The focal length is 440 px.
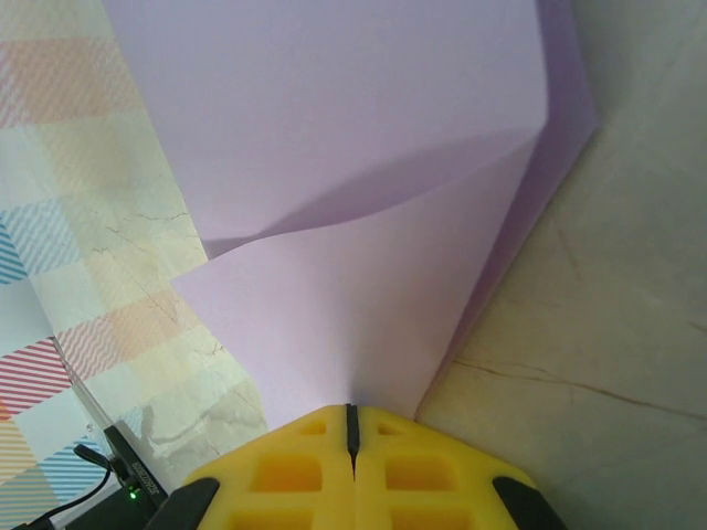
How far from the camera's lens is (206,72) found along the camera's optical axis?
0.285 feet

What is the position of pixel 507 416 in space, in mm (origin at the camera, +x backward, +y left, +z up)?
(-65, -24, -23)

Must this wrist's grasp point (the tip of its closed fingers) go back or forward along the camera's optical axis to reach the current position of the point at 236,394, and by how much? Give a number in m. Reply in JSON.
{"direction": "forward", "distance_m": 0.052}

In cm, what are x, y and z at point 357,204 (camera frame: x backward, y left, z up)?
(-7.1, -0.1, 1.0)

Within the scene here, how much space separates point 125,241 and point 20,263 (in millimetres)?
469

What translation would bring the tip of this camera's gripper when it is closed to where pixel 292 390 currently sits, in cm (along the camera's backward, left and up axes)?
(-1.8, 1.6, 0.3)

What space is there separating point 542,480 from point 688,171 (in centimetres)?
4.9

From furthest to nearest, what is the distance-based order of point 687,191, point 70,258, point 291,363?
point 70,258
point 291,363
point 687,191

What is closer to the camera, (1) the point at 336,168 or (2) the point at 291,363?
(1) the point at 336,168

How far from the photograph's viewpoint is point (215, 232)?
0.110 metres

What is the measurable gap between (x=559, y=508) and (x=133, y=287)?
0.177m

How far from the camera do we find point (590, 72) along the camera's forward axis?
4.1 cm

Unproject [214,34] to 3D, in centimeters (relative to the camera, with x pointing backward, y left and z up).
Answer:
(-8.0, 2.5, 4.3)

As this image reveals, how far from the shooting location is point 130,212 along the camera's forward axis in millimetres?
152

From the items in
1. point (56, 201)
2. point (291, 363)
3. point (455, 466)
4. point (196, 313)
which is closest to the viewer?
point (455, 466)

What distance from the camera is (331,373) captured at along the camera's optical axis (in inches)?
3.74

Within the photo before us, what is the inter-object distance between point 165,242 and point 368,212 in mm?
93

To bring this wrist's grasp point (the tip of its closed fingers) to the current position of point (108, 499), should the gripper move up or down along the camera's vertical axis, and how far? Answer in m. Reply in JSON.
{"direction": "down", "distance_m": 0.165}

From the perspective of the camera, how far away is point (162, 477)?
33.8cm

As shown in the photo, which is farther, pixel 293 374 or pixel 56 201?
pixel 56 201

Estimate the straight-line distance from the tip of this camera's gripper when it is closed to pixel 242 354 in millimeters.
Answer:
44

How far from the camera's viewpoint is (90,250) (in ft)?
0.720

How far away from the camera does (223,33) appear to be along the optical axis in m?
0.078

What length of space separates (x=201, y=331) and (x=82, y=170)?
0.090 meters

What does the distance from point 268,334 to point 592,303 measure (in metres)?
0.076

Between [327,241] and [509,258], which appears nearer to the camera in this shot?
[509,258]

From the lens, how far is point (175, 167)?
0.113m
